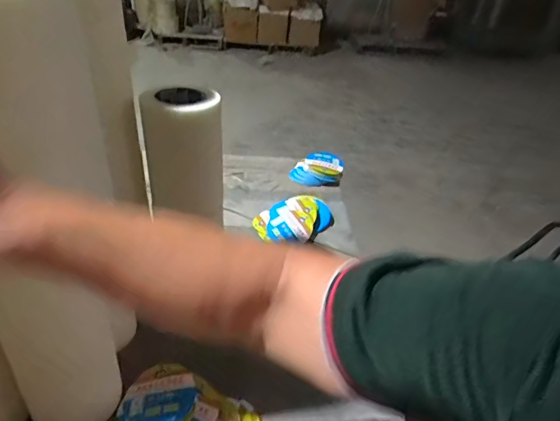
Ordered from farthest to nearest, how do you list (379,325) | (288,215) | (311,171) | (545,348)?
(311,171), (288,215), (379,325), (545,348)

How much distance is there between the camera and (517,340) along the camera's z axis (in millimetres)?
212

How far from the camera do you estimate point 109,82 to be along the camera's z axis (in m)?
0.612

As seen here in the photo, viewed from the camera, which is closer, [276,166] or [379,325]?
[379,325]

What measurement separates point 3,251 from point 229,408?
515mm

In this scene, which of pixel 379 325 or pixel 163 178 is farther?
pixel 163 178

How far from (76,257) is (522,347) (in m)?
0.248

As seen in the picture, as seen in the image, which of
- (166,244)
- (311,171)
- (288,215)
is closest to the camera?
(166,244)

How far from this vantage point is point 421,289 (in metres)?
0.252

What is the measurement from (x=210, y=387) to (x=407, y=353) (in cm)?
52.0

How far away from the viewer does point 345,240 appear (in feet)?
3.416

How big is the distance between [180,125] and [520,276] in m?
0.552

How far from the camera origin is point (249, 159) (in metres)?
1.341

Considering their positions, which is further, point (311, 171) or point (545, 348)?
point (311, 171)

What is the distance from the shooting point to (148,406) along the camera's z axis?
650 mm

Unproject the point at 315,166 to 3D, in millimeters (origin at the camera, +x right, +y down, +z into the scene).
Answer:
(102, -126, 1246)

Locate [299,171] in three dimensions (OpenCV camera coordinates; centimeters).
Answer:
(5.7, -11.2, 125.2)

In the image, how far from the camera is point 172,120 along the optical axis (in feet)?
2.181

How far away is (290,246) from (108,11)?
48.8 centimetres

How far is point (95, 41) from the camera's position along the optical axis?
0.569m

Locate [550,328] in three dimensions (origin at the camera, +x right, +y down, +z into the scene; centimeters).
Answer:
(12.9, 5.6, 20.5)

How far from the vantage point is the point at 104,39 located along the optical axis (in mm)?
602

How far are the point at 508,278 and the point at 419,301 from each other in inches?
1.89
